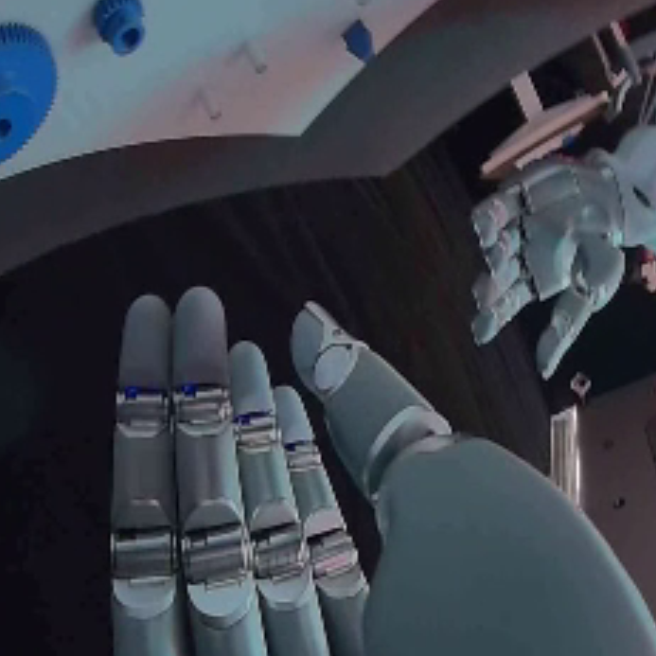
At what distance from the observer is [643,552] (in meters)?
1.265

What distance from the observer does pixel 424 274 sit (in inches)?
64.24

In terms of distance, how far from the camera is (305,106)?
1.223 ft

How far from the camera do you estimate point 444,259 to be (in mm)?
1853

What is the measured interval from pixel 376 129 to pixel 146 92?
0.392m

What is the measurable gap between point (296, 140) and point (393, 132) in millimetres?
222

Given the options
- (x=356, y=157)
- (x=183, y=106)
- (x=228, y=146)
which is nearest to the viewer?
(x=183, y=106)

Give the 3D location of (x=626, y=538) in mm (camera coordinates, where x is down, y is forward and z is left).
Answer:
(775, 1399, -1501)

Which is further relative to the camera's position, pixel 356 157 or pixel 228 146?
pixel 356 157

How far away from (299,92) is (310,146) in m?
0.137

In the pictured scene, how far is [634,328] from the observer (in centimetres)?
233.5

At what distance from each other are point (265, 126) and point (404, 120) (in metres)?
0.294

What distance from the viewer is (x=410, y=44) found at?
14.42 inches

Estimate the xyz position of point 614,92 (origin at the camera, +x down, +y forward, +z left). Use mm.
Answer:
(-775, 1103, -970)

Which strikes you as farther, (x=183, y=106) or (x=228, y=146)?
(x=228, y=146)

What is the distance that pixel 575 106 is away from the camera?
1.246 metres

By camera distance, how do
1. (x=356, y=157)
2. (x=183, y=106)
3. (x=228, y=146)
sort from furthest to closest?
(x=356, y=157), (x=228, y=146), (x=183, y=106)

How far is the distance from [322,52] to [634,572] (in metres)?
1.967

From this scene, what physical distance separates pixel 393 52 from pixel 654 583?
189.0 centimetres

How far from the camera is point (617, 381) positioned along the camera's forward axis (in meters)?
2.472

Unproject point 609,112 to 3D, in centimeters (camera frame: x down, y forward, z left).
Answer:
(-74.9, 118.5, -100.8)

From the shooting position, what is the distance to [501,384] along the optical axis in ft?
6.566
